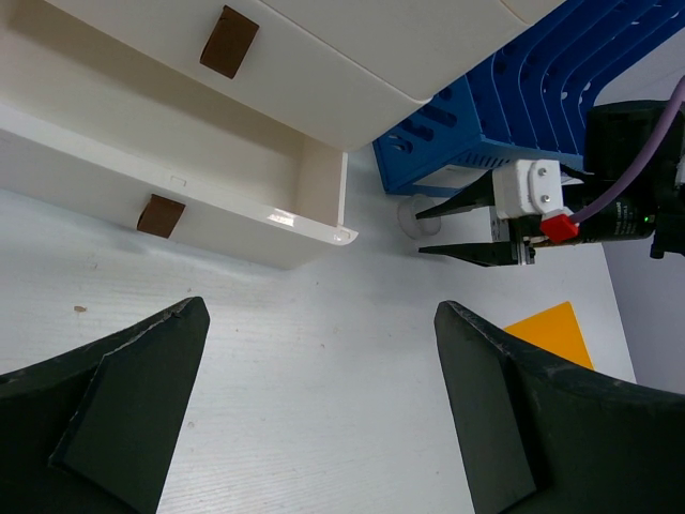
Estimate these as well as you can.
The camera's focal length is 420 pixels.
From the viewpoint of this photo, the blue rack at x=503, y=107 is 44.9 cm away.
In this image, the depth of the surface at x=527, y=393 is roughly 7.8 cm.
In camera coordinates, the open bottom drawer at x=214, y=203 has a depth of 25.5 cm.
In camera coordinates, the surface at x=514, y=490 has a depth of 8.5 cm.
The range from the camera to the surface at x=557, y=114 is 50.4 cm.
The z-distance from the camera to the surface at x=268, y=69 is 25.5 cm.
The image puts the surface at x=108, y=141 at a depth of 30.1 cm.
